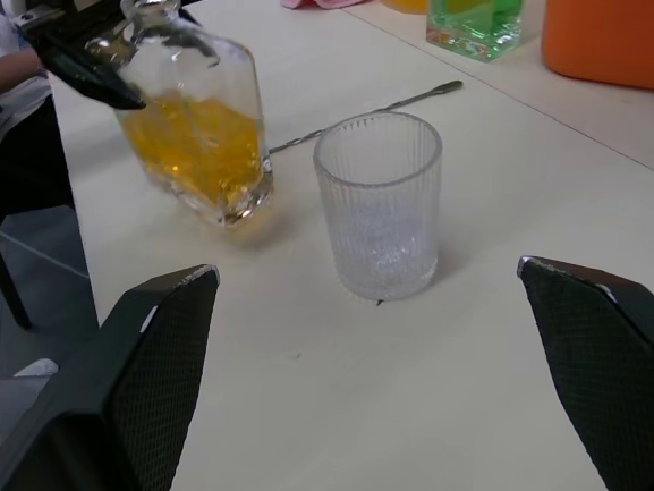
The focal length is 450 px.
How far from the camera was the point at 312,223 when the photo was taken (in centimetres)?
33.6

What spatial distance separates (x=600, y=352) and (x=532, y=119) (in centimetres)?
36.4

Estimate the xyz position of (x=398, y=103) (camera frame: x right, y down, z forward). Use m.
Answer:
(0.069, -0.138, 0.430)

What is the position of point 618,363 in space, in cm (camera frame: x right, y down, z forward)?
(4.6, 1.9, 7.0)

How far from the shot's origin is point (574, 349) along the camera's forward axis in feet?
0.27

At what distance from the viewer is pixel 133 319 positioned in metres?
0.07

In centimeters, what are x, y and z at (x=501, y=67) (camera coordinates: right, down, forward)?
(18.1, -18.5, 45.7)

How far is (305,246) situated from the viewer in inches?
12.64

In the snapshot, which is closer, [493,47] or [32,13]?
[32,13]

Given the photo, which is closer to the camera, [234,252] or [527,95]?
[234,252]

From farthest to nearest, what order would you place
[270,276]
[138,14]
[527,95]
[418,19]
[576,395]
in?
[418,19] → [527,95] → [270,276] → [138,14] → [576,395]

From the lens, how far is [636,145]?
13.51 inches

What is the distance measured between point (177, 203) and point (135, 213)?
3.6 cm

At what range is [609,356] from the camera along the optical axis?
0.235 feet

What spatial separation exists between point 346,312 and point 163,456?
0.21 m

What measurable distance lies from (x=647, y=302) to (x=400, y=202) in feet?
0.52

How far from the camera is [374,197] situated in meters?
0.22

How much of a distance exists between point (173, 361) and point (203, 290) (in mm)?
19

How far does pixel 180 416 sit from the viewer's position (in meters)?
0.08

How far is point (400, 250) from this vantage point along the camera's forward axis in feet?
0.82

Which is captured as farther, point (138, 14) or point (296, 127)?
point (296, 127)

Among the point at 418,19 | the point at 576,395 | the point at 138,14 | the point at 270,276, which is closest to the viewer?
the point at 576,395

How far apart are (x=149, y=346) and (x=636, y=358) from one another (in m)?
0.07
